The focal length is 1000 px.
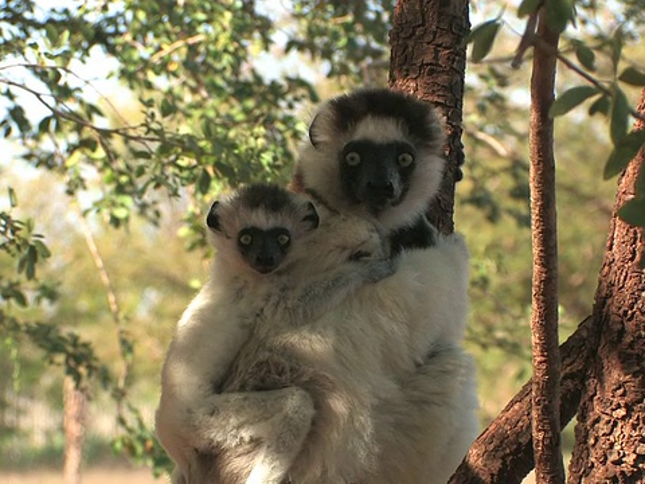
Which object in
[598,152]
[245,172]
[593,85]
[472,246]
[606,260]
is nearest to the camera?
[593,85]

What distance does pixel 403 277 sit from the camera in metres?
3.63

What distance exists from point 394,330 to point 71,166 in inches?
124

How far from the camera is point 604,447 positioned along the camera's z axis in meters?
3.14

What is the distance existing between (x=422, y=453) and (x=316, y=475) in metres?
0.42

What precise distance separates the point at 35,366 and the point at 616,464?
20602 mm

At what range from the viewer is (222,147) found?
5.08m

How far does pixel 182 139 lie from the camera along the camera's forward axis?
5.06m

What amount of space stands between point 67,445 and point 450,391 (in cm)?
1959

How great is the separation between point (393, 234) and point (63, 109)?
120 inches

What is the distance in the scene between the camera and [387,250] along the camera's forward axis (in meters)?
3.81

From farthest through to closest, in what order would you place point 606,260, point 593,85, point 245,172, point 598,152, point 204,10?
point 598,152 → point 204,10 → point 245,172 → point 606,260 → point 593,85

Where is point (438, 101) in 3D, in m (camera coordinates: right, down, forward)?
(0.52, -0.62, 4.45)

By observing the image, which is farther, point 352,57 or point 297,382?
point 352,57

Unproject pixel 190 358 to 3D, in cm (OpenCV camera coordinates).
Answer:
(-48, 42, 364)

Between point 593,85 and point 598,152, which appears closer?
point 593,85

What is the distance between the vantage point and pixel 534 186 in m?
2.65

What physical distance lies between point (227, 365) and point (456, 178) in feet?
4.49

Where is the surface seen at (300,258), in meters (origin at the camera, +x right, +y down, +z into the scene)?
(-0.08, 0.06, 3.79)

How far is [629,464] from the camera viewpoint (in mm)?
3090

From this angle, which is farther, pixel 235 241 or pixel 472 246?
pixel 472 246

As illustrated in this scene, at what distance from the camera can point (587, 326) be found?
332cm

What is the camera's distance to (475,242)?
54.1ft
